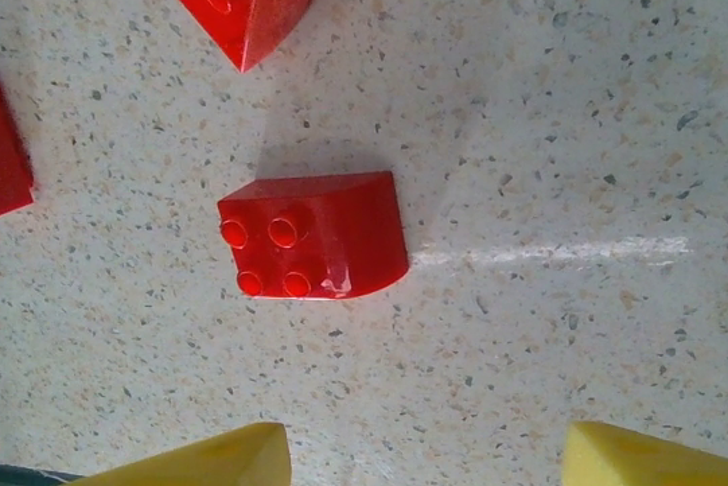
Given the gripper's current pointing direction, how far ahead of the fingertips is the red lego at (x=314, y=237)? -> Roughly 6.2 cm ahead of the tips.
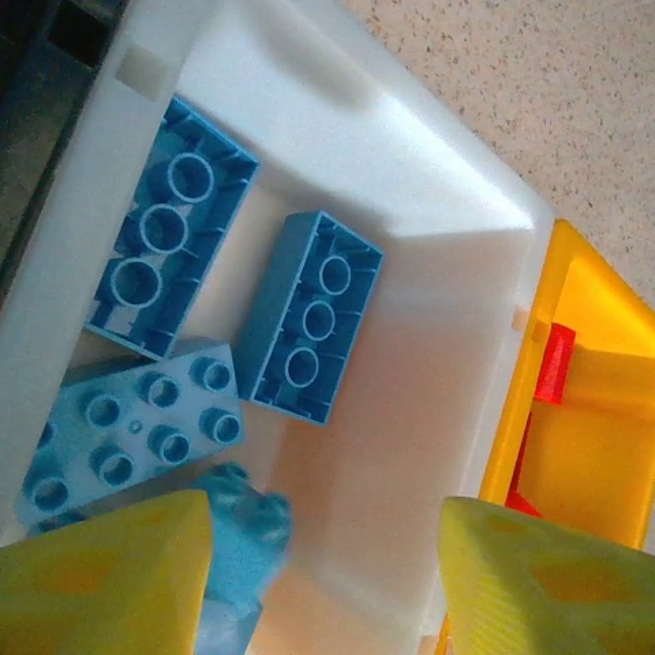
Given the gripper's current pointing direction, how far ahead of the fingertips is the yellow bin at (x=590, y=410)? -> Roughly 12.8 cm ahead of the tips.
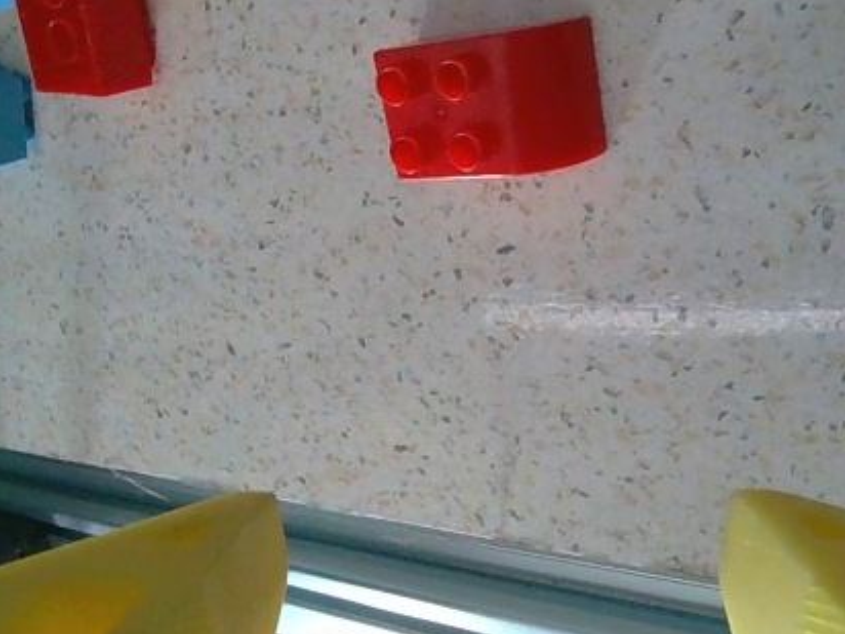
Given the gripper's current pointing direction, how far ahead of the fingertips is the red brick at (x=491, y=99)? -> Roughly 10.3 cm ahead of the tips.
